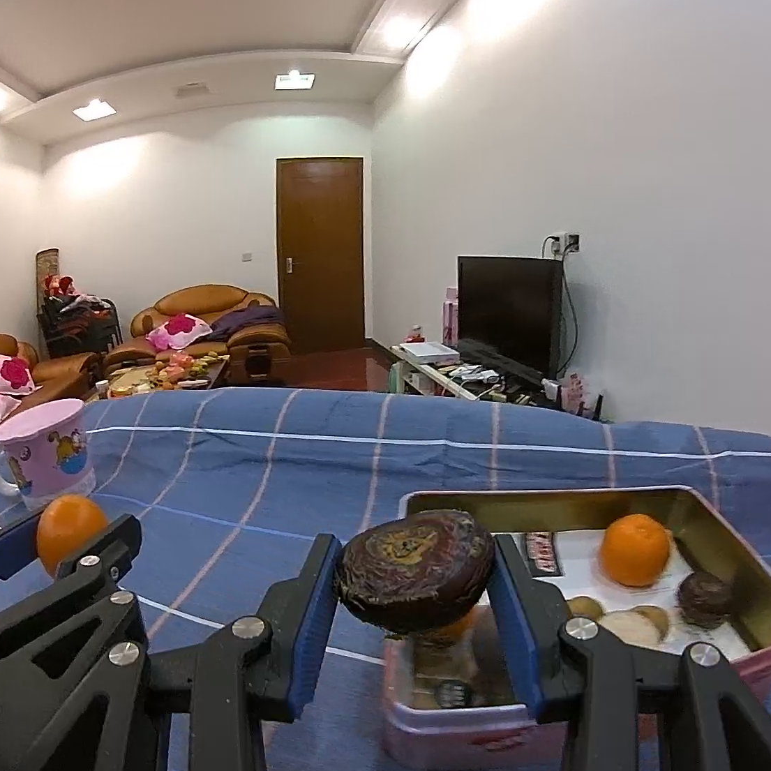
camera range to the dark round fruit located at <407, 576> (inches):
4
